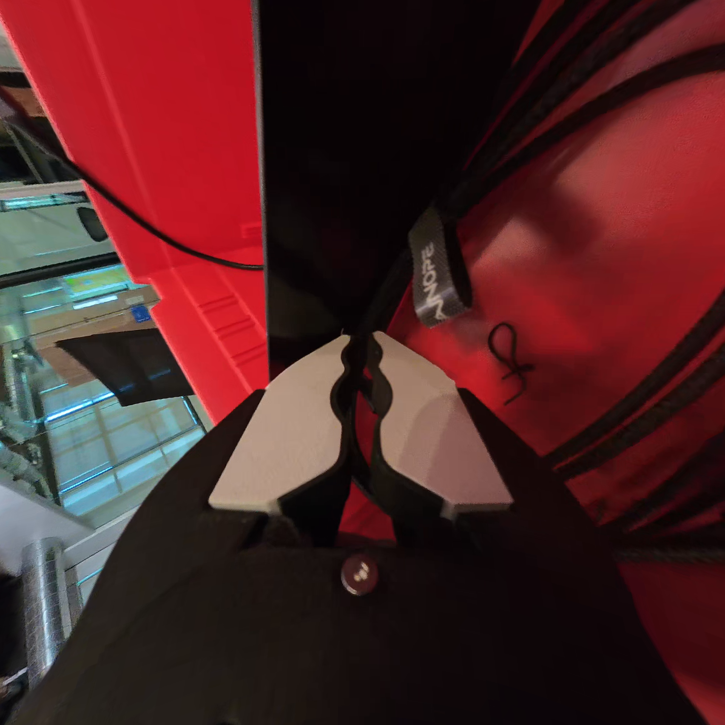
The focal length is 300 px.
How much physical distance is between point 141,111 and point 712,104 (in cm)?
20.7

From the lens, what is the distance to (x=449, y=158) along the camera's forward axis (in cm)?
9.4

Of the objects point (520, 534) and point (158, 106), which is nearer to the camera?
point (520, 534)

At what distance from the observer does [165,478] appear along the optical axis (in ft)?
0.22

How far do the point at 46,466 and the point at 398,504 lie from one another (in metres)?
6.45

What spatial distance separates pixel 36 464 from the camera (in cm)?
405.4

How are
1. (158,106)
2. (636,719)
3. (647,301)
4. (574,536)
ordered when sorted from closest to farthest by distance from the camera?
(636,719)
(574,536)
(647,301)
(158,106)

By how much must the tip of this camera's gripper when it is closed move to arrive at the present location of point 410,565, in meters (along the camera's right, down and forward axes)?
(0.007, 0.044, -0.093)

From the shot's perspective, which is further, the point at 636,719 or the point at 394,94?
the point at 394,94

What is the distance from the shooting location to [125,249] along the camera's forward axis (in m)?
0.19

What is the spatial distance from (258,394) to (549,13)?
12.0 cm

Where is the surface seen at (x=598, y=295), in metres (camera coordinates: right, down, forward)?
(0.070, -0.020, 0.090)

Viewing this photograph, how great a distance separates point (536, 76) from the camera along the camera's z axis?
2.94 inches

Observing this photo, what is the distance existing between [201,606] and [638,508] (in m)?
0.11

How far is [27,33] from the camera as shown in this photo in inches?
4.48

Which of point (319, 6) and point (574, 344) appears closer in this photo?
point (319, 6)

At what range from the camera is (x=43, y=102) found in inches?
5.09

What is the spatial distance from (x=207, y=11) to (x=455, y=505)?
0.21 m

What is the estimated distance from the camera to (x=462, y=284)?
79 millimetres

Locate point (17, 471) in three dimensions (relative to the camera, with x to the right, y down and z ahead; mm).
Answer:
(-4032, 1271, 3560)

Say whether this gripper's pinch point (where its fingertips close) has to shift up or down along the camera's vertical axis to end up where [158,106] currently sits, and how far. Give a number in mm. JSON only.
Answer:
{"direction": "up", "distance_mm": 114}

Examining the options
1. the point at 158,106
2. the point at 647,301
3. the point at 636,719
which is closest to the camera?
the point at 636,719

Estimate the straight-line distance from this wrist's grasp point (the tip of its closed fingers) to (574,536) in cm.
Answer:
10.4

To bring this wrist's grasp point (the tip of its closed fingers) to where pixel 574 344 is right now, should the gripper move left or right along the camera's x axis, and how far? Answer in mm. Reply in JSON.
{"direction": "right", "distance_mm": 69}

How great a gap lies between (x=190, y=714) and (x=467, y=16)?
0.12 meters

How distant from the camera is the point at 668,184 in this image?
7.1 cm

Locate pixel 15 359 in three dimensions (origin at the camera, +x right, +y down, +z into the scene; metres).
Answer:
(-5.371, -0.044, 4.705)
